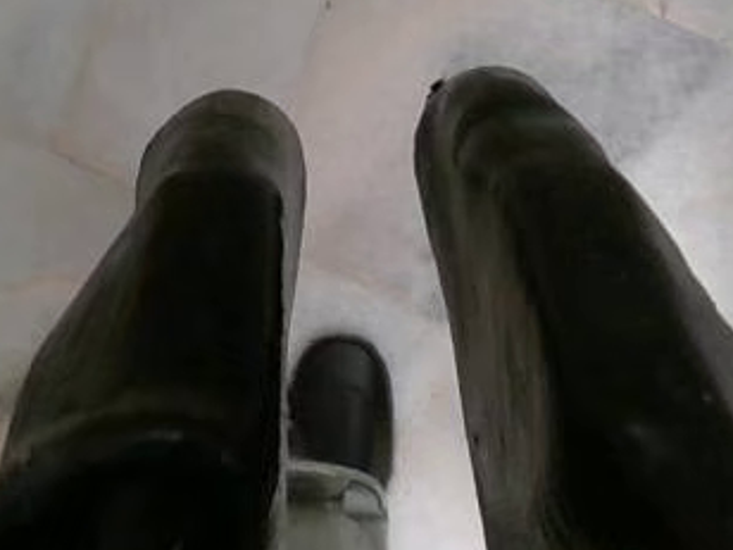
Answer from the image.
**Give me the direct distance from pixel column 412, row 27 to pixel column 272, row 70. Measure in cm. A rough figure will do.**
10 cm.

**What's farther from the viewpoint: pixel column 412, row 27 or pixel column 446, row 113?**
Pixel column 412, row 27.

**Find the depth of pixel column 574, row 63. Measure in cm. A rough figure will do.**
64 cm.

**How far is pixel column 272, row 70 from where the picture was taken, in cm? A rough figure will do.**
64 cm.

